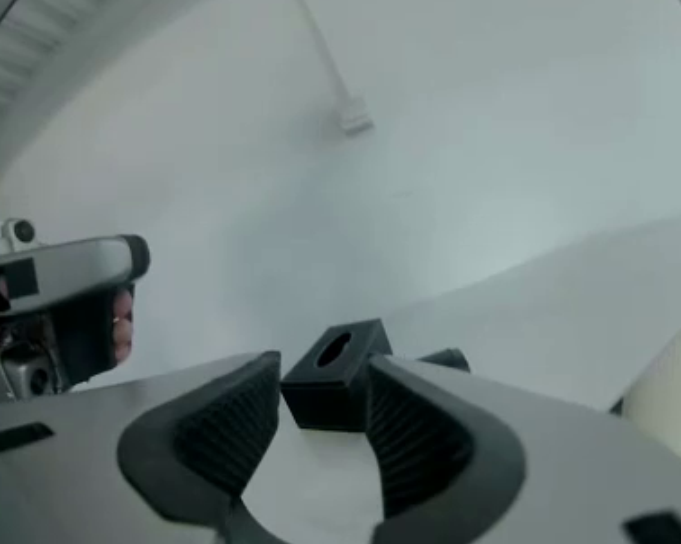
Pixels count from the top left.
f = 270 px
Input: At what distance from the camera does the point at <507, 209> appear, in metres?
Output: About 0.726 m.
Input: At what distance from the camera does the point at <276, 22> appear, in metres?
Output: About 0.659 m.
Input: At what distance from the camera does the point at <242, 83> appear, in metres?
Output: About 0.715 m.
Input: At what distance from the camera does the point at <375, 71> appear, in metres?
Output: About 0.675 m.
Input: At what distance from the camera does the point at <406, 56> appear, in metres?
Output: About 0.658 m.
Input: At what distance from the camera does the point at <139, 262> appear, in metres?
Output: About 0.126 m.
